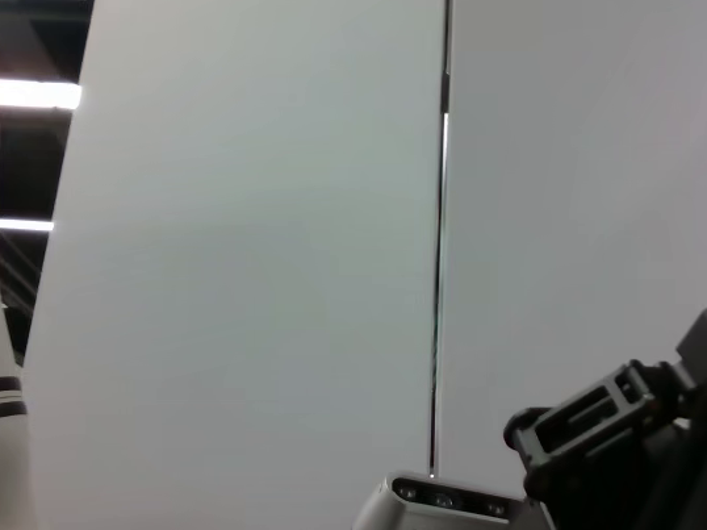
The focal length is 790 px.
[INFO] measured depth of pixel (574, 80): 0.79 m
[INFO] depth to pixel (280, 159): 0.76 m
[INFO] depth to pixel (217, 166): 0.76 m
